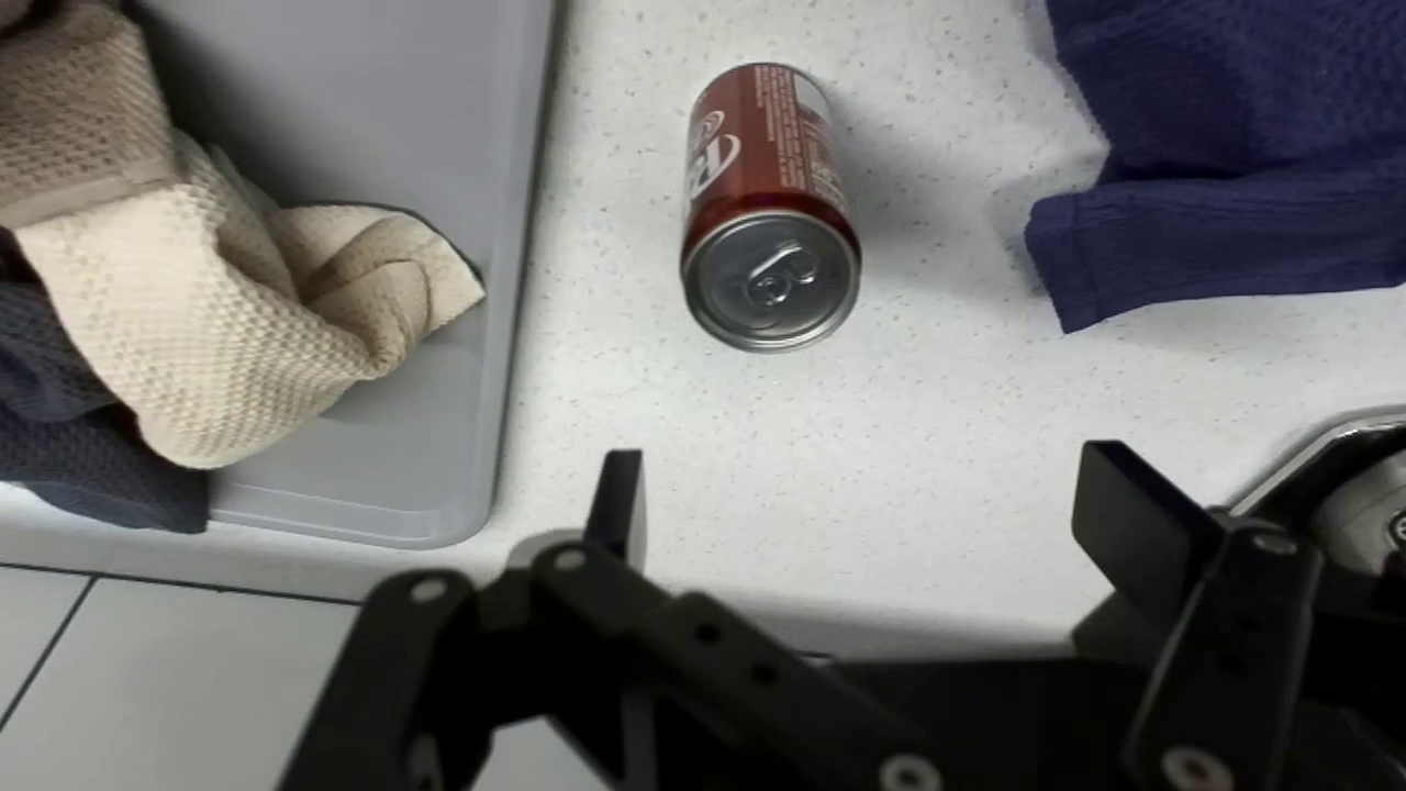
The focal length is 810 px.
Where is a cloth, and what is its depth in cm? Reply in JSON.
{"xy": [236, 311], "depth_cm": 29.5}
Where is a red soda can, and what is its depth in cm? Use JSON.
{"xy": [769, 265], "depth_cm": 23.7}
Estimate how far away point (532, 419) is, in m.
0.436
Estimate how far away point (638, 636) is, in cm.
9.2
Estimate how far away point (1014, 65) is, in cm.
29.4
